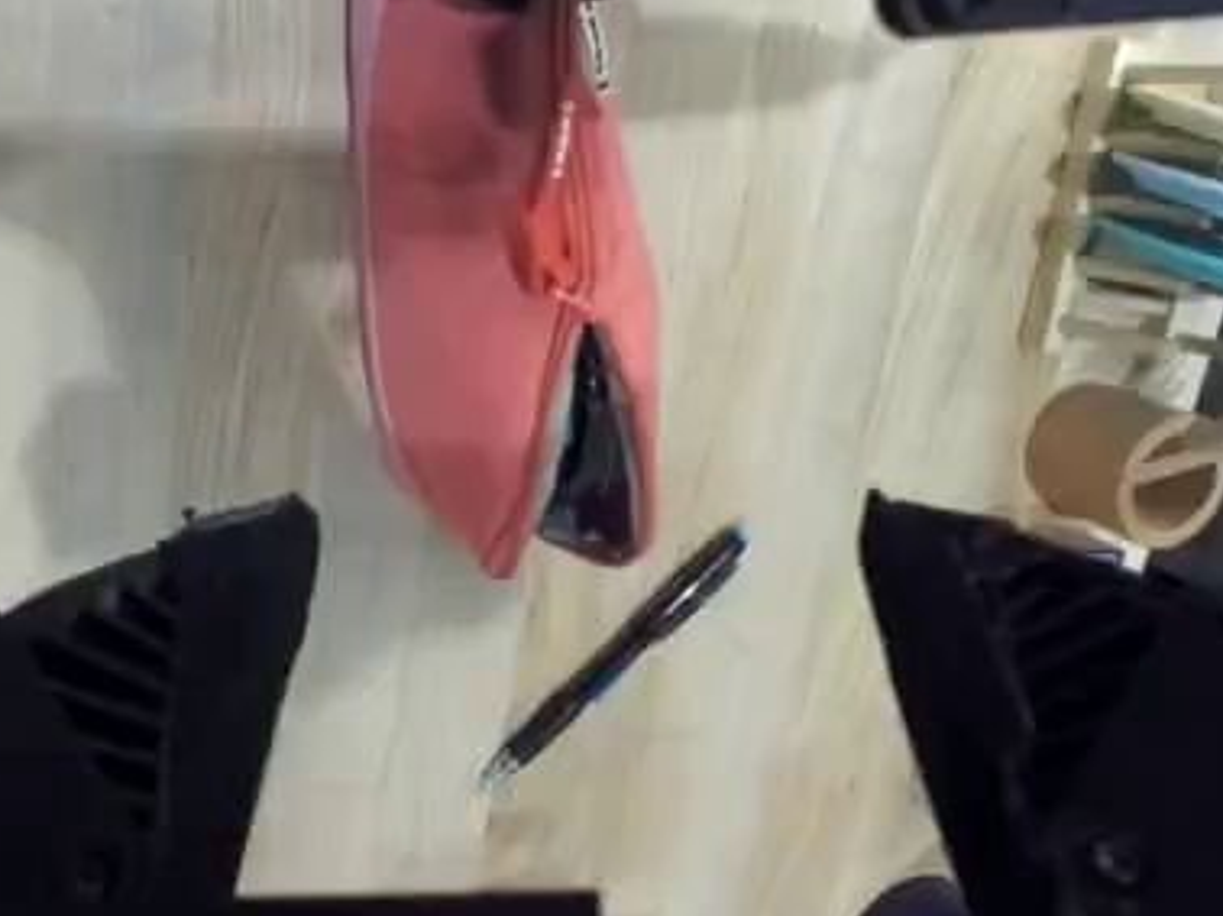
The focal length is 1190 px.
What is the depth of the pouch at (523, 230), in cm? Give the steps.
Real size ~ 9.2 cm
Opposite edges: (356, 240), (640, 224)
Size in pixels = sqrt((640 - 356)**2 + (240 - 224)**2) = 284 px
Depth = focal length * real size / size in pixels = 1190 * 9.2 / 284 = 38.5 cm
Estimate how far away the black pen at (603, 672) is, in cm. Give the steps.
Real size ~ 14.8 cm
Opposite edges: (488, 788), (746, 529)
Size in pixels = sqrt((746 - 488)**2 + (788 - 529)**2) = 366 px
Depth = focal length * real size / size in pixels = 1190 * 14.8 / 366 = 48.1 cm
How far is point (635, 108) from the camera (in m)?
0.42
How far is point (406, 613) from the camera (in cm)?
44.8
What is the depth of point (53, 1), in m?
0.35
